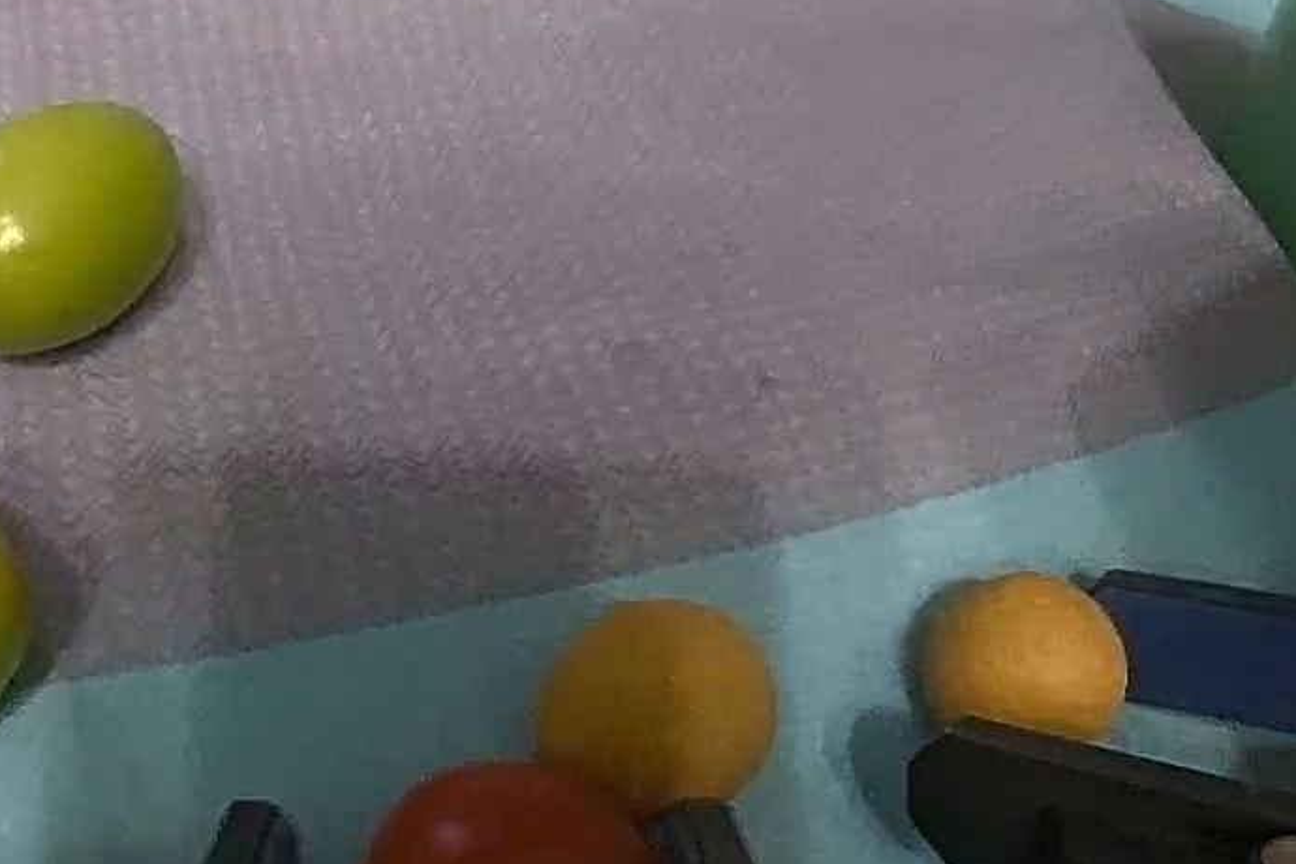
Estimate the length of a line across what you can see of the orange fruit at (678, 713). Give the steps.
Physical size ~ 2.6 cm
Edges: (564, 650), (766, 762)
Size in pixels = sqrt((766 - 564)**2 + (762 - 650)**2) = 231 px
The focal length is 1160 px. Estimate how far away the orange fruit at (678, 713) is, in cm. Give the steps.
Depth = focal length * physical size / size in pixels = 1160 * 2.6 / 231 = 13.1 cm
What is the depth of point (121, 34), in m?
0.184
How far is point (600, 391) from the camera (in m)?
0.164
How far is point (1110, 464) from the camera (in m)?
0.162
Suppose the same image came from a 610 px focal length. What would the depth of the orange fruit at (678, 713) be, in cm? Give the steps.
Depth = focal length * physical size / size in pixels = 610 * 2.6 / 231 = 6.9 cm
